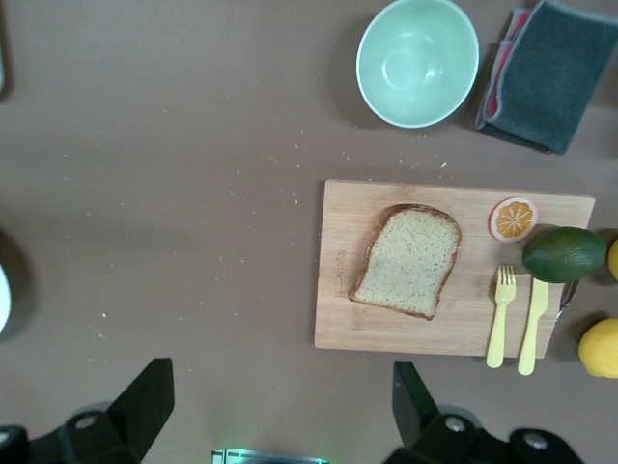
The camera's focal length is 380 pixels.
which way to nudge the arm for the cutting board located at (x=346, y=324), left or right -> right
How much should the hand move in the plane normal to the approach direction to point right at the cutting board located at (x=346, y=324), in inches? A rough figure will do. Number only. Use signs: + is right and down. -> (2, 4)
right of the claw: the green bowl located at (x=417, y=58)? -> Yes.
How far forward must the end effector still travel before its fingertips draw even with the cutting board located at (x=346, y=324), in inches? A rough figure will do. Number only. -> 13
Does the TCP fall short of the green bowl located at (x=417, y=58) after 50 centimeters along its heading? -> No.
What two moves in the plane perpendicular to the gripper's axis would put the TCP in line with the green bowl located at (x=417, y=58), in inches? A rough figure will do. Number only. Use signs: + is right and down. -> (5, -9)
